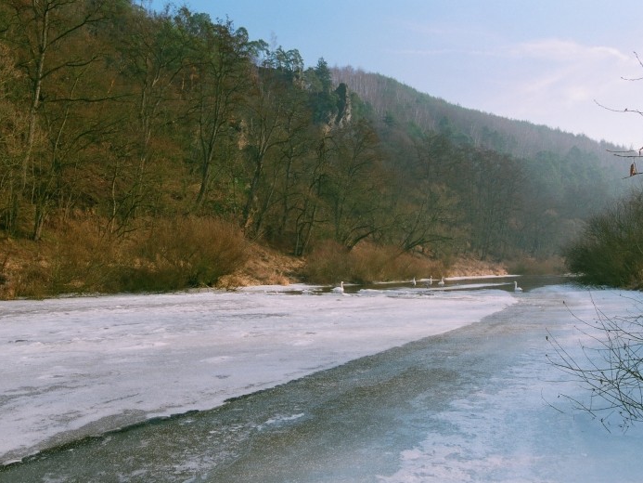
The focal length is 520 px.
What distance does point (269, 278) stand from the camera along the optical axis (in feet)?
92.8

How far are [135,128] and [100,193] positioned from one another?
3516 mm

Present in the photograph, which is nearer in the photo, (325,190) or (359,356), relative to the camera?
(359,356)

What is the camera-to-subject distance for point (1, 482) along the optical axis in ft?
11.5

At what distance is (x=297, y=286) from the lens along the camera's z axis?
2829 cm

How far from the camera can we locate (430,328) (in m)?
11.6

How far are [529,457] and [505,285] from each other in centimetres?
3265

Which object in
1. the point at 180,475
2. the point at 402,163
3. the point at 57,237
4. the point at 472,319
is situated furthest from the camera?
the point at 402,163

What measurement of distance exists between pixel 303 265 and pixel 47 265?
19929 mm

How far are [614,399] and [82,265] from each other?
1581 centimetres

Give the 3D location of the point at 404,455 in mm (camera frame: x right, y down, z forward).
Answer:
(622, 1608, 3918)

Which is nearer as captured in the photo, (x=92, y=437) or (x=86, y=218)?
(x=92, y=437)

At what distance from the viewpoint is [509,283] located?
3695 cm

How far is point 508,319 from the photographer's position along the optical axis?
1337 centimetres

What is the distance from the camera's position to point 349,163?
136 ft

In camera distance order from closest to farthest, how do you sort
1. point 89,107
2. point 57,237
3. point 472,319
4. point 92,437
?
point 92,437 → point 472,319 → point 57,237 → point 89,107

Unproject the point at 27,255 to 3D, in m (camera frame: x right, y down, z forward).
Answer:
(-10.35, 0.50, 18.52)

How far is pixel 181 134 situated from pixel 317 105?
1871 inches

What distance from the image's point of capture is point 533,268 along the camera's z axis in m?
58.6

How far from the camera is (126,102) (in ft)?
79.1

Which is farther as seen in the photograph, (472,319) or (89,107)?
(89,107)

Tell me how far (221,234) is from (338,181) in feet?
67.1

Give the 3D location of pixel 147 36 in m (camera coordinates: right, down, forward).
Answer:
(-8.84, -10.44, 26.75)
